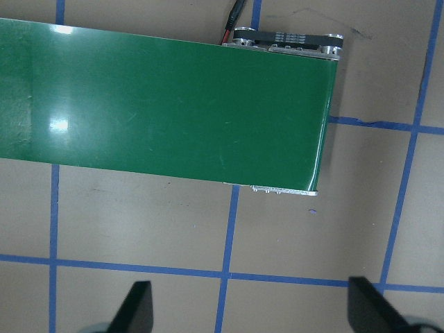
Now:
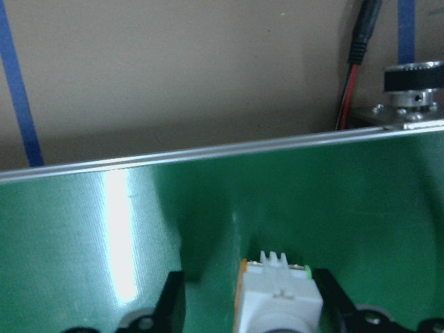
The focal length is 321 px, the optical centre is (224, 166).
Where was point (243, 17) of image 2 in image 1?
out of view
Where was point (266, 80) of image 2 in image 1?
[186, 27]
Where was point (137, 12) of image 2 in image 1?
out of view
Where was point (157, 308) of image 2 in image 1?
on the gripper
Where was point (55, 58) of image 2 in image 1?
out of view
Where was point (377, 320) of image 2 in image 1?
on the gripper
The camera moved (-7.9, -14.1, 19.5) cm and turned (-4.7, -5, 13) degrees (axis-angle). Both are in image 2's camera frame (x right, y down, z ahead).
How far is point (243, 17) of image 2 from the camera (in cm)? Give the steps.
In image 1: out of view, so can't triangulate
Depth ≈ 18.1 cm
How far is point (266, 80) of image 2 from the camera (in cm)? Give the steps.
In image 1: (186, 27)
Lens distortion: small
Corrected for the turn = (186, 27) rotated by (4.7, 5, -13) degrees = (179, 6)
Shift in x = 179 - 266 = -87 px
Pixels from centre = 179 - 224 = -45 px
Depth = (focal length · move right - pixels from centre · move ahead) / shift = (321 · (-7.9) - (-45) · 19.5) / (-87) = (-2535.9 - (-877.5)) / (-87) = -1658.4 / (-87) = 19.1 cm
